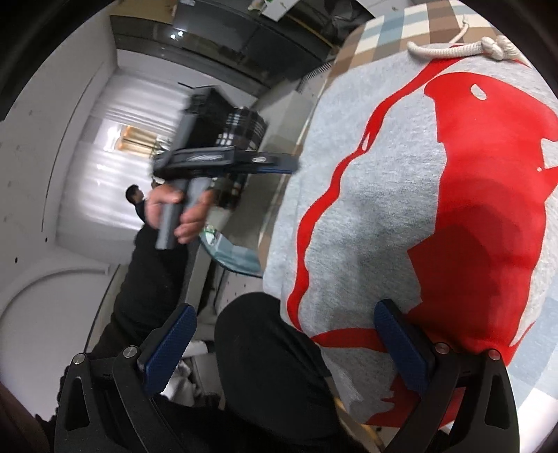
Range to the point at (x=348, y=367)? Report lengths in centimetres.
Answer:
12.9 centimetres.
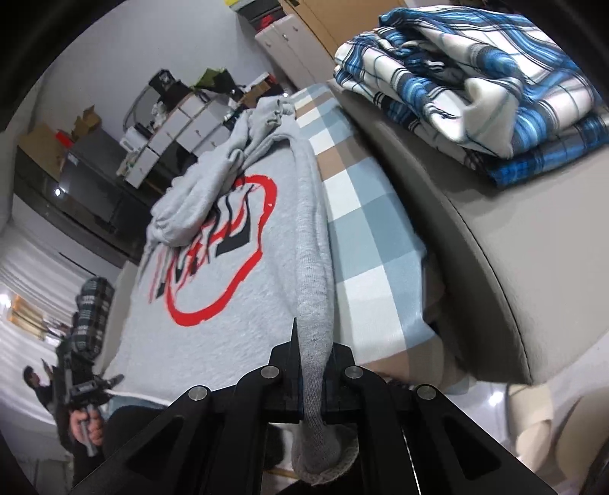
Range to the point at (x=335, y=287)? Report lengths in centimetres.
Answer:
17.1 centimetres.
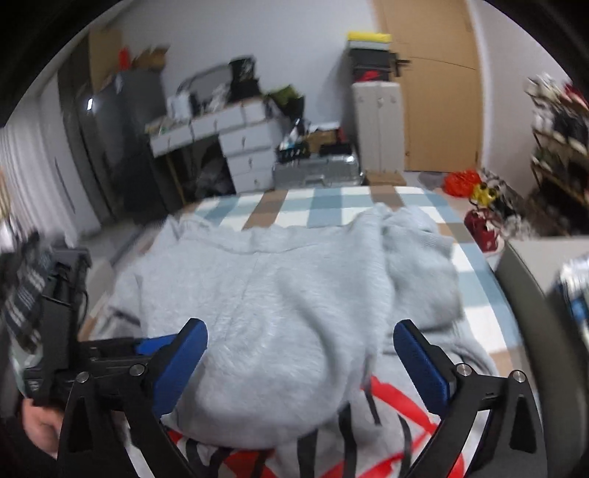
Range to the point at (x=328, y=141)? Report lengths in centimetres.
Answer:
116.2 centimetres.
